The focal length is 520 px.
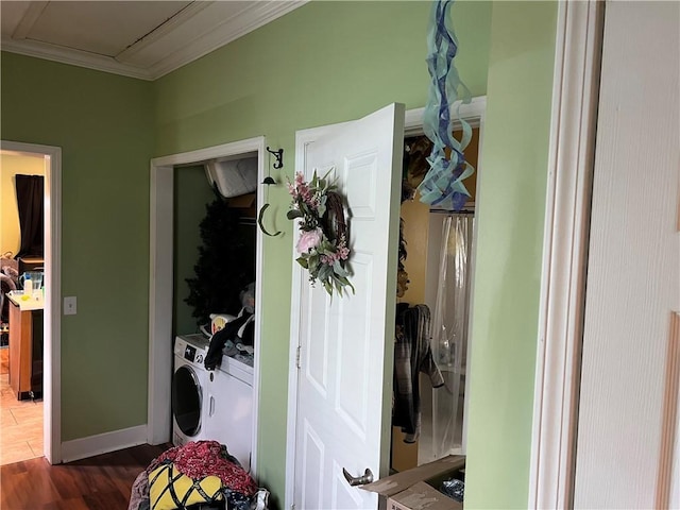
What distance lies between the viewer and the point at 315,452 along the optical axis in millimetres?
1975

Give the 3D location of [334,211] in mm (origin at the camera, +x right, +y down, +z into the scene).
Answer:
(-19, -140, 1695)

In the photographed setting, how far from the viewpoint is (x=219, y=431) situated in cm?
304

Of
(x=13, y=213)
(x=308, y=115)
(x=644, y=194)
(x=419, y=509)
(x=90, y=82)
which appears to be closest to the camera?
(x=644, y=194)

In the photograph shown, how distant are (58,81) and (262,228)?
1.77 m

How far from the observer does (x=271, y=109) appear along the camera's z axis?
2385 millimetres

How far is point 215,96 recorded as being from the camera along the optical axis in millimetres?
2828

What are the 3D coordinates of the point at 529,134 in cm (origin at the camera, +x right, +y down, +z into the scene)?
(29, -19, 80)

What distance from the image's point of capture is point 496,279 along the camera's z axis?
0.85 meters

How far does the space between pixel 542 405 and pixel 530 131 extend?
0.42 m

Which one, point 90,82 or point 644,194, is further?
point 90,82

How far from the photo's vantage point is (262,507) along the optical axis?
2223 mm

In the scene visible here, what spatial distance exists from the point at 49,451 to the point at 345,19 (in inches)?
124

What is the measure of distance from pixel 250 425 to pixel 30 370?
286 cm

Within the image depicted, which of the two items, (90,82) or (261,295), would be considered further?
(90,82)

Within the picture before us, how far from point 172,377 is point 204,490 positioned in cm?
156

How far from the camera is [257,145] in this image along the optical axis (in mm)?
2486

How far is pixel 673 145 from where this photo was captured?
0.66m

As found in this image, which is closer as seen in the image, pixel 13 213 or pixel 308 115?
pixel 308 115

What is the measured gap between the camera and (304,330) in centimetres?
209

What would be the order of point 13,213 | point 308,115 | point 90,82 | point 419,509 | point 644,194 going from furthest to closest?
1. point 13,213
2. point 90,82
3. point 308,115
4. point 419,509
5. point 644,194

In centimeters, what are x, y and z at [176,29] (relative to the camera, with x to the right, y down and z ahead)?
(-84, -116, 266)

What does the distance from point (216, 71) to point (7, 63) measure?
1.23 m
